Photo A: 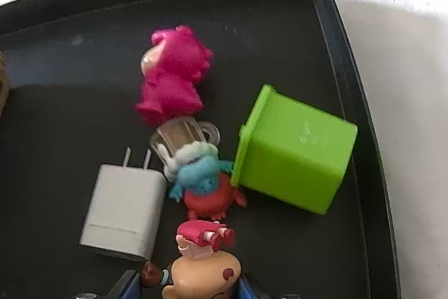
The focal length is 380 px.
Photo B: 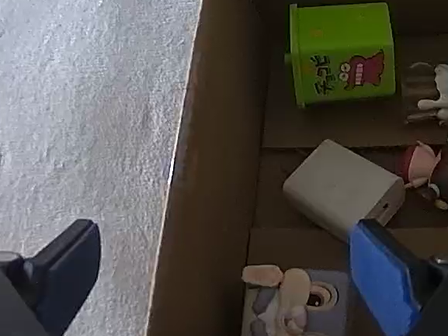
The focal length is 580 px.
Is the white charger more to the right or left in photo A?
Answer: Left
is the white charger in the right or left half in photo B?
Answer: Right
